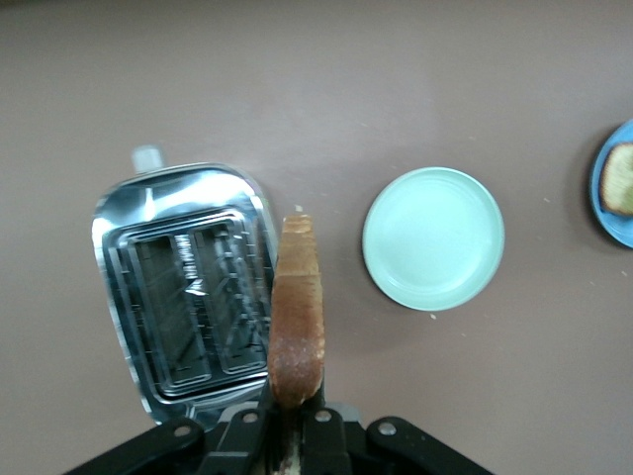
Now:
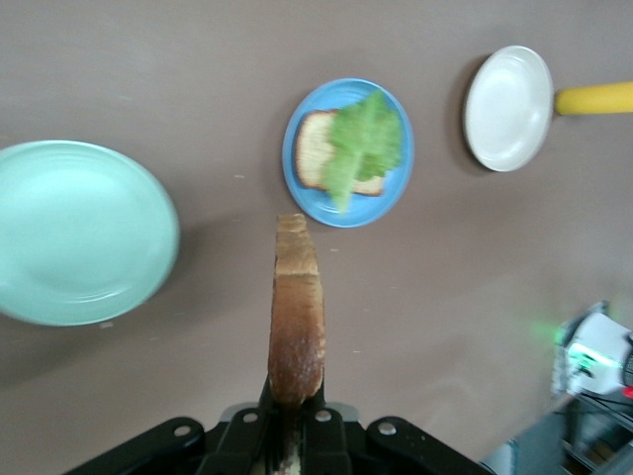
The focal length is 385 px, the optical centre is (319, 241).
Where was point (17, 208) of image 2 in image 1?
[396, 217]
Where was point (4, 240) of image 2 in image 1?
[384, 241]
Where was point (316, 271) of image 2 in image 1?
moved
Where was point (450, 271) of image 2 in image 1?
out of view
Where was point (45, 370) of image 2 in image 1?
[386, 348]
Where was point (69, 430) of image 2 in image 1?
[393, 404]
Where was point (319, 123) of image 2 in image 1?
[625, 152]
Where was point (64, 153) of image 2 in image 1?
[433, 178]
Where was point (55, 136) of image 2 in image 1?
[424, 166]
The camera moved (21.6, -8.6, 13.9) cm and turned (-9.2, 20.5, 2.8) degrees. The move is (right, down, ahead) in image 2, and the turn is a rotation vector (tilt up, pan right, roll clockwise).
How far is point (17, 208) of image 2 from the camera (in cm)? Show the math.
Same point in image 1: (396, 217)
Lens distortion: small
Corrected for the turn = (396, 217) rotated by (9.2, -20.5, -2.8) degrees = (254, 153)
Shift in x = 254 − 17 = 237 px
Pixels from centre = 254 − 319 = -65 px
Depth = (focal length × move right − pixels from centre × move ahead) / shift = (385 × 21.6 − (-65) × 13.9) / 237 = (8316 − (-903.5)) / 237 = 9219.5 / 237 = 38.9 cm
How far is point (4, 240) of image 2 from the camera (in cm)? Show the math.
Same point in image 1: (384, 241)
Lens distortion: small
Corrected for the turn = (384, 241) rotated by (9.2, -20.5, -2.8) degrees = (243, 178)
Shift in x = 243 − 4 = 239 px
Pixels from centre = 243 − 319 = -76 px
Depth = (focal length × move right − pixels from centre × move ahead) / shift = (385 × 21.6 − (-76) × 13.9) / 239 = (8316 − (-1056.4)) / 239 = 9372.4 / 239 = 39.2 cm
